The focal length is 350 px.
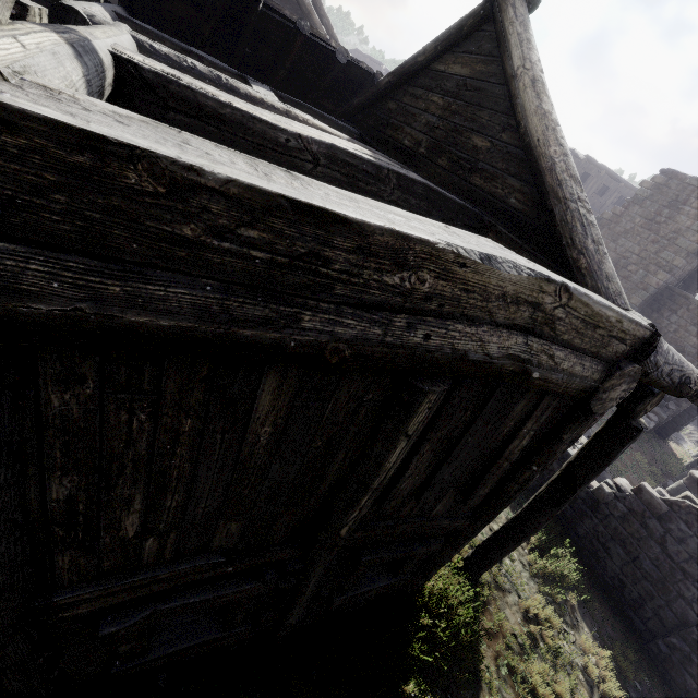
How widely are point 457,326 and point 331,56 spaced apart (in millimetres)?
7554

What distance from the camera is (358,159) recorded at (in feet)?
11.5

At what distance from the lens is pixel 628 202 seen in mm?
19828

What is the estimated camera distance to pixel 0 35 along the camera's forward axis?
48.4 inches

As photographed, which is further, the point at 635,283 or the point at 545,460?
the point at 635,283

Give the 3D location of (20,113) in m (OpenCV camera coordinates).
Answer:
(-0.91, -0.65, 0.97)

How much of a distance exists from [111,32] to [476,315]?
13.4 feet

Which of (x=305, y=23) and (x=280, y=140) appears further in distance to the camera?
(x=305, y=23)

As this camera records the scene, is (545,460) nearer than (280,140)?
No

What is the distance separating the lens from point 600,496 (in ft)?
31.7

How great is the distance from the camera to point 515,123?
448 centimetres

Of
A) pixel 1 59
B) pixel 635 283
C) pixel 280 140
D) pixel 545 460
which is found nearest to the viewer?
pixel 1 59

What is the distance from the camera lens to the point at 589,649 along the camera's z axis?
770cm

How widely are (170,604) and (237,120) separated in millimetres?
4211

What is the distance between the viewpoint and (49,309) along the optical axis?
4.02ft

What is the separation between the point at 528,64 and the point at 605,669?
37.7ft

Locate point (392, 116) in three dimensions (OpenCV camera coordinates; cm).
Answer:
(85, -461, 691)

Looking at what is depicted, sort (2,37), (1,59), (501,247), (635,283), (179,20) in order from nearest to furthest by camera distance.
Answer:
(1,59), (2,37), (501,247), (179,20), (635,283)

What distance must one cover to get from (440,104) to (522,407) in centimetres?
525

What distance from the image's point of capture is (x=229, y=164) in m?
1.33

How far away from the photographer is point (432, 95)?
5.97 m

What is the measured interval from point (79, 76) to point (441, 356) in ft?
7.64

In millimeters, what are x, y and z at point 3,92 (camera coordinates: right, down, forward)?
(-981, -730, 992)
